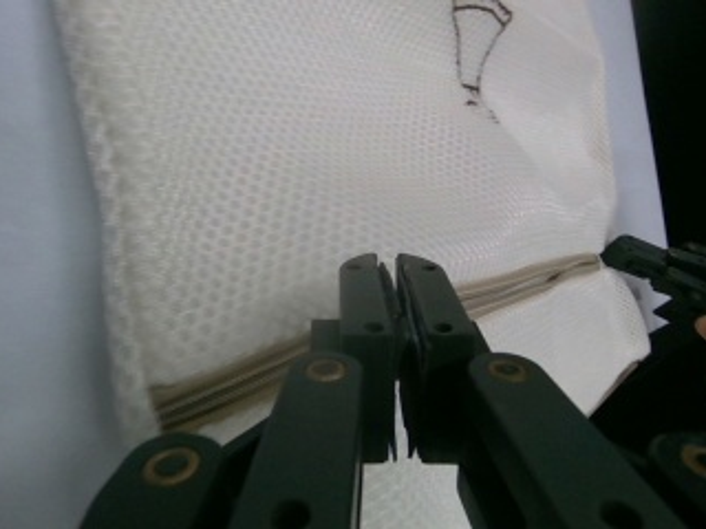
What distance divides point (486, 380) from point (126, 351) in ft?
0.263

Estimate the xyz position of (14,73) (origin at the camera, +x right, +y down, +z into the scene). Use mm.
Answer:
(-77, -44, 106)

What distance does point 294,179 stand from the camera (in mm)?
162

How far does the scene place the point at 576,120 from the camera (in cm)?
36.2

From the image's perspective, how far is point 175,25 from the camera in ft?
0.446

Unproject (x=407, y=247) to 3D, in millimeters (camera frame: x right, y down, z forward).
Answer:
(22, -7, 196)

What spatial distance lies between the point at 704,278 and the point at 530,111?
200 mm

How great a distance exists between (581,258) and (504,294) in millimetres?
119

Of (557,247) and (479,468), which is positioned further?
(557,247)

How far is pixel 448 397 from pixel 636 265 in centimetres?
34.8

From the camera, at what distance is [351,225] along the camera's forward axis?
0.177m

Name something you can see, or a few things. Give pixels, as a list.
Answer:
- zipper (521, 283)

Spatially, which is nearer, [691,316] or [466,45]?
[466,45]

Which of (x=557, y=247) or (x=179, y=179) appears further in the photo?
(x=557, y=247)

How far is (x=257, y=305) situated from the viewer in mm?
136

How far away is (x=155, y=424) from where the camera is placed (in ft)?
0.329

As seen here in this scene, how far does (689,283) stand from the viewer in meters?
0.357

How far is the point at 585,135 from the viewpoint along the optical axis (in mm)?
371
